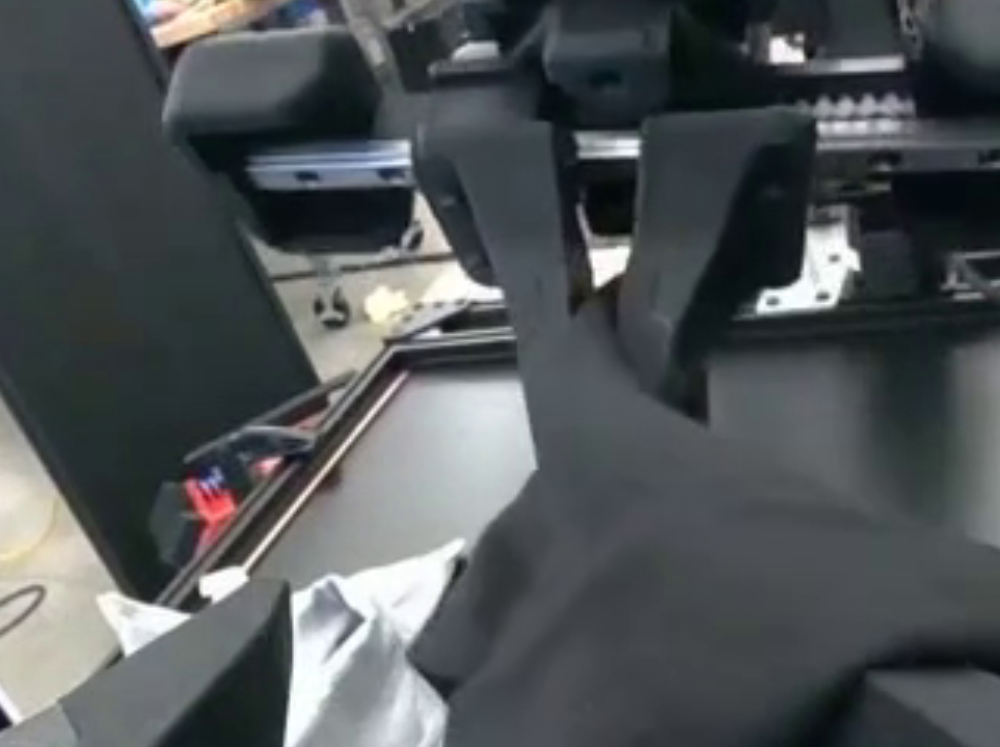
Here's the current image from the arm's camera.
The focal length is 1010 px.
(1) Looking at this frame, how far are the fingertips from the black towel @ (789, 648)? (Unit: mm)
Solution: 31 mm.
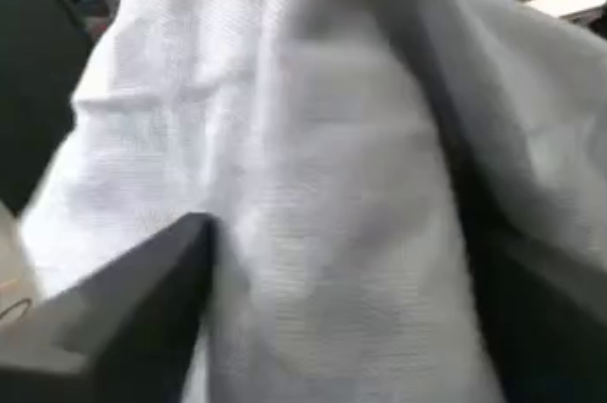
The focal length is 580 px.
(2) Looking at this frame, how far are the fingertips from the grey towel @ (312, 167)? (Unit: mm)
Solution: 25 mm.
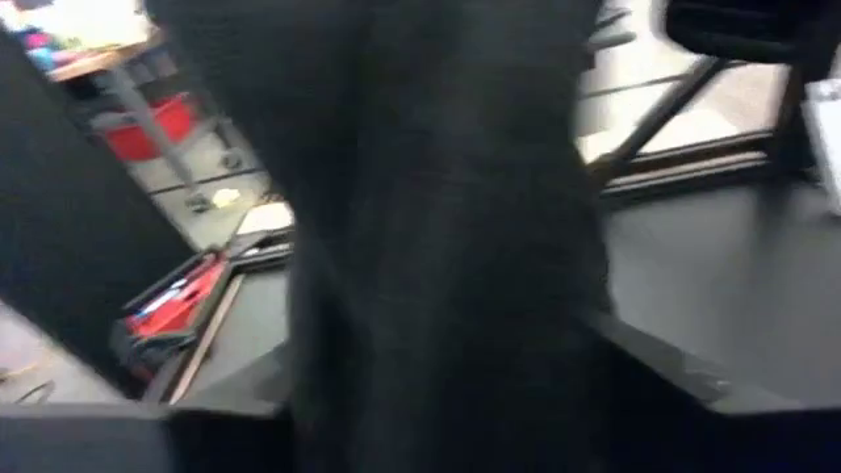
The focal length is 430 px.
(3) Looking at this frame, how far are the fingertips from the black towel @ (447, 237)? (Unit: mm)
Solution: 49 mm.
